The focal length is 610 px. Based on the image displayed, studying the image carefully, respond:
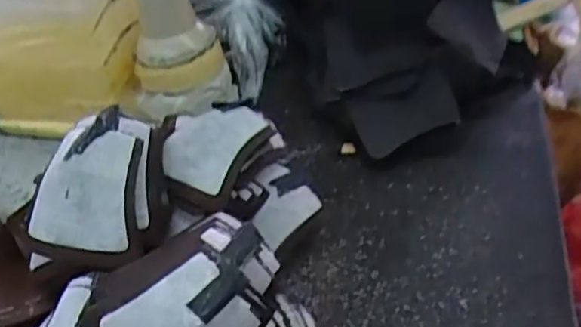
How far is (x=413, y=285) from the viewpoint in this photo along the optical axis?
15.15 inches

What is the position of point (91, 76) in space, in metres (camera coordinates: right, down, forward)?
(-0.157, -0.068, 0.477)

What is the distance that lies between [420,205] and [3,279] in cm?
29.0

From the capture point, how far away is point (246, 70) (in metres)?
0.550

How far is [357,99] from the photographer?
504 mm

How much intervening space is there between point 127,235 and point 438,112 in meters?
0.284

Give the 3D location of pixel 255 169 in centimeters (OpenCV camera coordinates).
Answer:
(-2.3, 0.4, 40.0)

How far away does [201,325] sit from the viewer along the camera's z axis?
0.904 ft

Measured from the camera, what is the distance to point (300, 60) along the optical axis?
1.899 ft

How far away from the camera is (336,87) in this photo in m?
0.513

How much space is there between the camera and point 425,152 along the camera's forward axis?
0.474m

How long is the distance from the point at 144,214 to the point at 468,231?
22.4 cm

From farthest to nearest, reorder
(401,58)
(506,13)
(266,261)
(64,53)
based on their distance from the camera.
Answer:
(506,13) > (401,58) > (64,53) > (266,261)

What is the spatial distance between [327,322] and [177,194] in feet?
0.392

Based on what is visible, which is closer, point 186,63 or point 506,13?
point 186,63

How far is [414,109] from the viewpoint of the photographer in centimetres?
50.2

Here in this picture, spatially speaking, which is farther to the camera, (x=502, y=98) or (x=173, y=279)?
(x=502, y=98)

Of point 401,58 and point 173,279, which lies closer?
point 173,279

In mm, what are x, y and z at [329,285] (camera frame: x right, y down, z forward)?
(25, 79, 389)

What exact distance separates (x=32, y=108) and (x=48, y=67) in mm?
49

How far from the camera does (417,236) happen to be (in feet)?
1.378

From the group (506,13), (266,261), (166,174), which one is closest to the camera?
(266,261)

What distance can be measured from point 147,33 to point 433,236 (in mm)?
267
